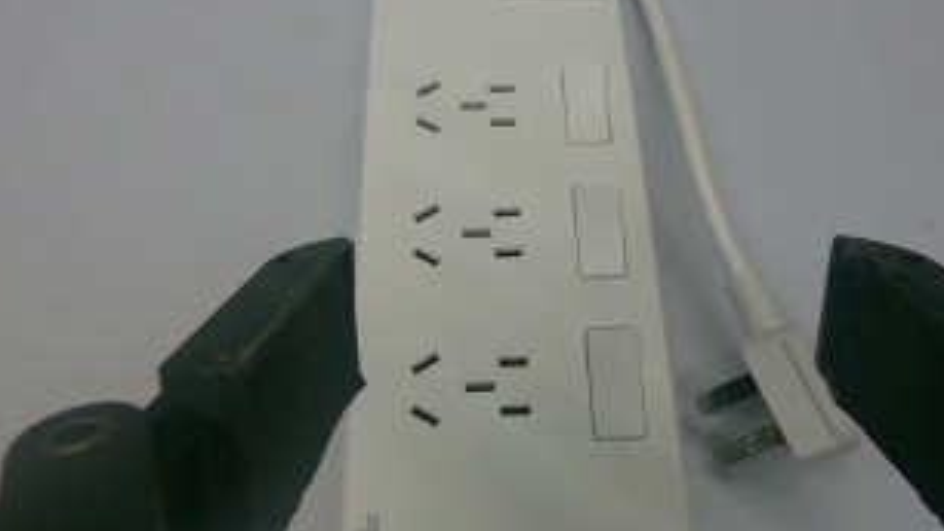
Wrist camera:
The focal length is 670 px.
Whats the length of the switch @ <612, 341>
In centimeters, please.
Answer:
Maybe 2.9 centimeters.
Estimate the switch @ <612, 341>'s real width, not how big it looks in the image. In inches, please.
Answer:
About 0.5 inches across.
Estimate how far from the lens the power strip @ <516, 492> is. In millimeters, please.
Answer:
Close to 165 millimeters.
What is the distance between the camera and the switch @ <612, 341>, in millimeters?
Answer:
It's about 181 millimeters away.
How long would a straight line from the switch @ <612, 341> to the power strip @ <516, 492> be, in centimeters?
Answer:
I get 4.6 centimeters.
